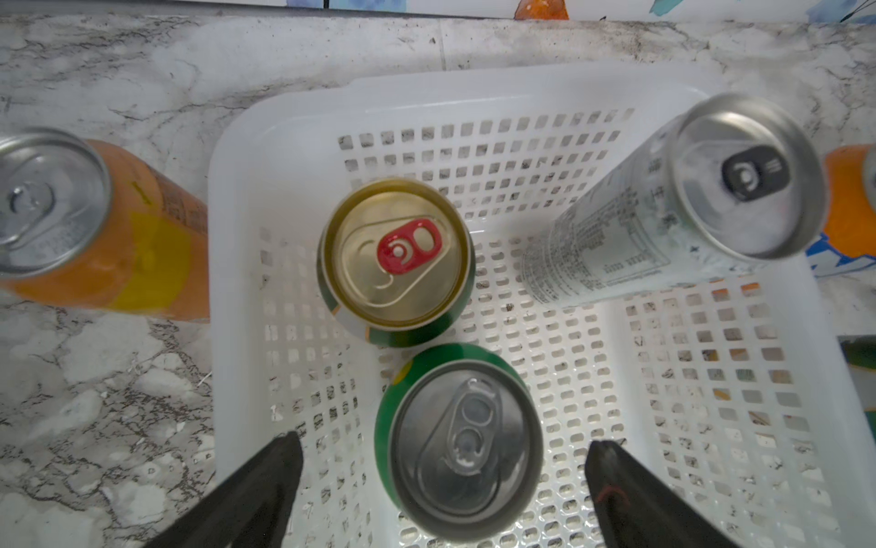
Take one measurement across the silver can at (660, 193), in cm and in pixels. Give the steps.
Actual size ≈ 4.8 cm
Edge pixels: (641, 146), (697, 281)
Size in the image = √((697 − 641)² + (281 − 146)²) = 146 px
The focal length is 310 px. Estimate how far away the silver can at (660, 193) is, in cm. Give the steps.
Distance from the camera = focal length × actual size ÷ size in the image = 310 × 4.8 ÷ 146 = 10.2 cm
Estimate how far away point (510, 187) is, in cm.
20.6
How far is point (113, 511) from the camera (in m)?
0.189
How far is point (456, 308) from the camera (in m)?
0.118
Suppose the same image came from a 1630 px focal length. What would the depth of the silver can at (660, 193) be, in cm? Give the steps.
Distance from the camera = focal length × actual size ÷ size in the image = 1630 × 4.8 ÷ 146 = 53.6 cm
